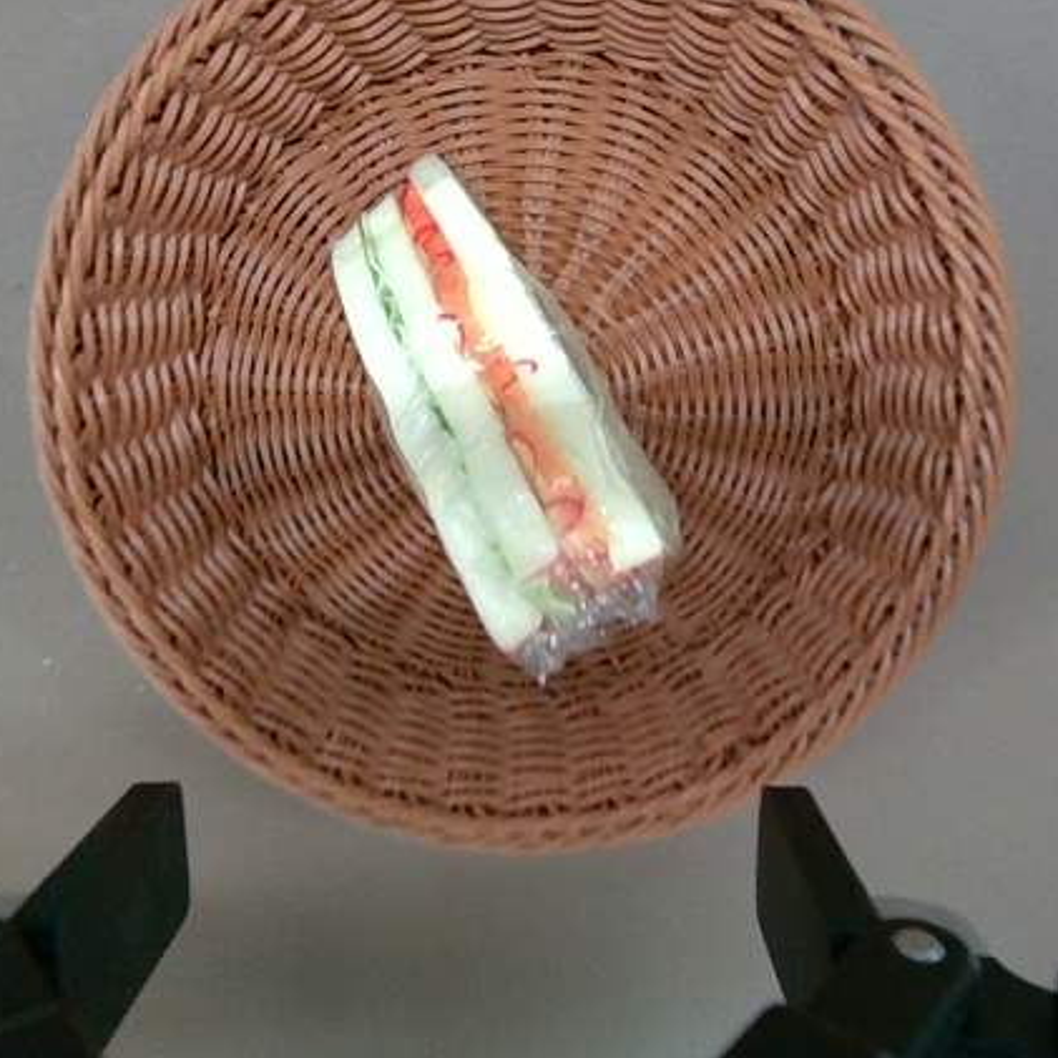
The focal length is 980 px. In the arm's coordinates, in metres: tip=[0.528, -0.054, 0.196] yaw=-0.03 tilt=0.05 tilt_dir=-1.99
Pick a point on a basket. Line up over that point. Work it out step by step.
Basket: pixel (699, 141)
Where the gripper would land: (502, 660)
Offset right in the image ~ 0.058 m
Offset up in the image ~ 0.128 m
Image right, in the arm's axes = (cos(yaw), sin(yaw)) = (cos(-0.03), sin(-0.03)) = (1.000, -0.030)
Image up, in the arm's axes = (-sin(yaw), cos(yaw)) = (0.030, 1.000)
Move = offset right * image right + offset up * image up = 0.058 * (1.000, -0.030) + 0.128 * (0.030, 1.000) = (0.062, 0.126) m
Target = tip + move = (0.528, -0.054) + (0.062, 0.126) = (0.590, 0.072) m
Length of the move = sqrt(0.062**2 + 0.126**2) = 0.140 m
Lined up already (within 0.02 m)? 0.140 >= 0.02, so no
